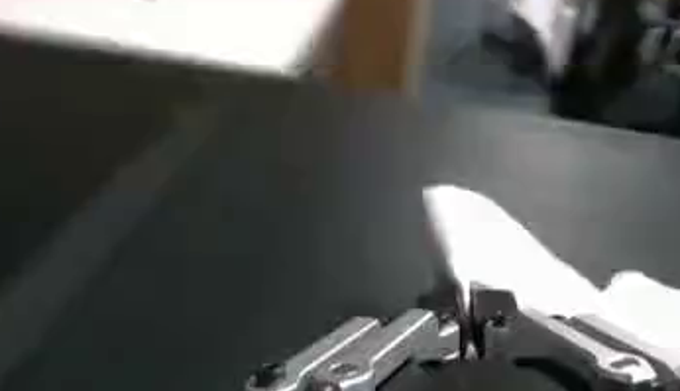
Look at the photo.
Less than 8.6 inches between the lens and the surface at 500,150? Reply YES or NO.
NO
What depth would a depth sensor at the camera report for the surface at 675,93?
57.4 inches
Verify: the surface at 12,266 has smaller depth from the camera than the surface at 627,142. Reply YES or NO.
YES
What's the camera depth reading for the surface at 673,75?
56.5 inches
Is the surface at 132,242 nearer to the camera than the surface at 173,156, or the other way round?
the surface at 132,242
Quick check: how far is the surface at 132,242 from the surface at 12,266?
2.2 inches
